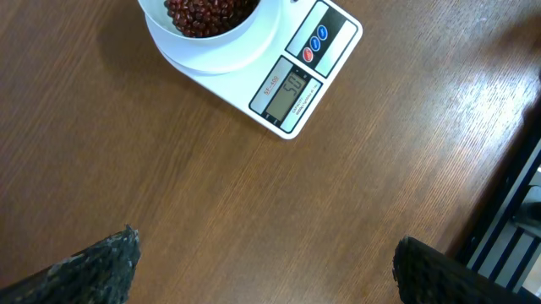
Pixel x=421, y=41 or pixel x=210, y=18, which one's closer? Format: JSON -> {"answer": "pixel x=210, y=18"}
Let me know the depth of pixel x=500, y=149. Answer in centimeters. A rough figure will do. Format: JSON -> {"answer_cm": 31}
Find the depth of pixel x=460, y=28. Answer in centimeters. A rough figure will do. Format: JSON -> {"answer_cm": 31}
Estimate the distance from the camera to pixel x=526, y=14. Answer in centimeters. A rough figure will do. Format: JSON -> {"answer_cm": 31}
How far from the camera would you say pixel x=451, y=22 is in centimeters? A rough figure will do. Format: JSON -> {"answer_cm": 31}
Estimate how far from the lens pixel x=314, y=34 is. Answer in centimeters. A rough figure will do. Format: JSON -> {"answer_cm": 30}
